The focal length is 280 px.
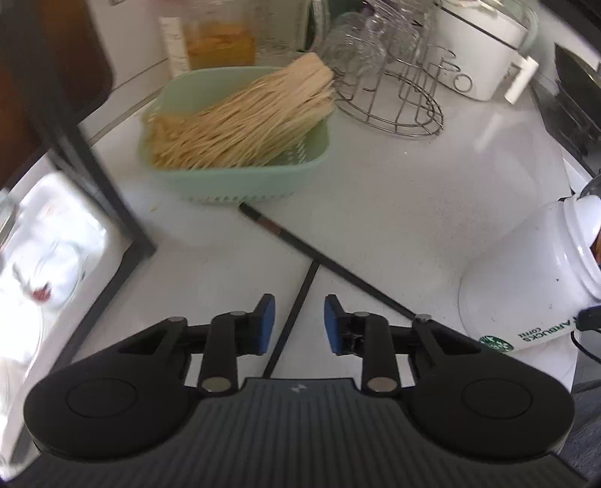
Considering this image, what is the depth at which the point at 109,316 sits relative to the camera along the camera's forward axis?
0.544 ft

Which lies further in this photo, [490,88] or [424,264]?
[490,88]

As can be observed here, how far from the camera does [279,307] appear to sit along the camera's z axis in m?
0.187

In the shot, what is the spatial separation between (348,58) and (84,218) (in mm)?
293

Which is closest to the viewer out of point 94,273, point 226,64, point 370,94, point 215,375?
point 215,375

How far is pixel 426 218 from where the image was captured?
23.9cm

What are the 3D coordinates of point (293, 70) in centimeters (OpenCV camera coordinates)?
(-0.4, -12.1, 18.1)

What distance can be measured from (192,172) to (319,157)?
78 millimetres

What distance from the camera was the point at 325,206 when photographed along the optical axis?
0.762ft

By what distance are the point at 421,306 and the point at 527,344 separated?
0.305ft

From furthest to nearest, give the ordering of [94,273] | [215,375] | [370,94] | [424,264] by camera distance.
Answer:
[370,94], [424,264], [94,273], [215,375]

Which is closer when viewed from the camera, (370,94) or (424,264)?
(424,264)

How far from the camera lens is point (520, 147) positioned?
34.0cm

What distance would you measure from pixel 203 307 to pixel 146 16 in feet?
0.989

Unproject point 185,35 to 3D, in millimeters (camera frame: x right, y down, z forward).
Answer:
(-107, -188, 199)

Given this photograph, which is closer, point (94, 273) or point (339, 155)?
point (94, 273)

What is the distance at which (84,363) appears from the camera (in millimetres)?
56

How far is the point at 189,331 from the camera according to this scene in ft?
0.290

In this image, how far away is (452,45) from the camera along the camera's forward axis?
32.4cm

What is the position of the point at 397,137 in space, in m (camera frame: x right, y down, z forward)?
(0.109, -0.111, 0.291)

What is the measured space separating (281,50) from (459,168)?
27.0 cm

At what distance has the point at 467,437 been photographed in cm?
3.9

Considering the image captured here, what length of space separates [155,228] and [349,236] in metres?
0.155
